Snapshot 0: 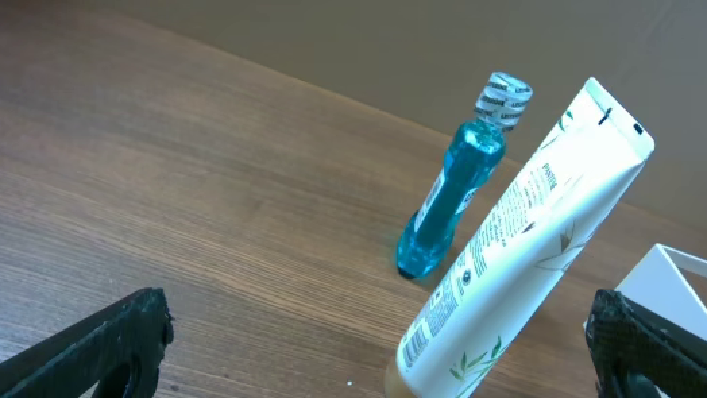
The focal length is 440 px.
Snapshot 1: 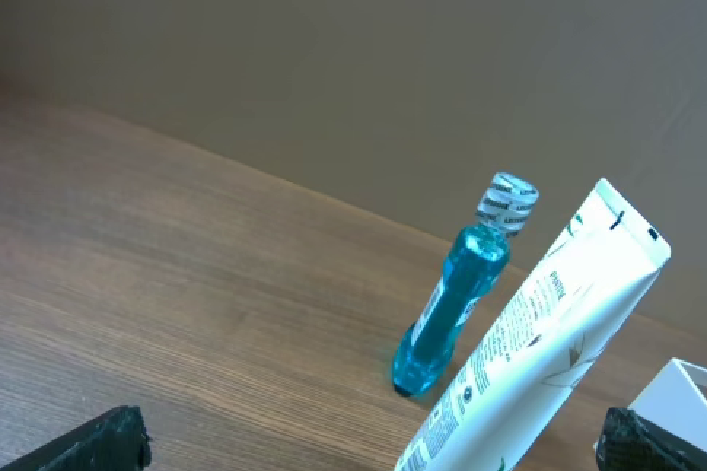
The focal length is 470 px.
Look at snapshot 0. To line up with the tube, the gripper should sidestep right.
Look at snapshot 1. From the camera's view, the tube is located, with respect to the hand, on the right.
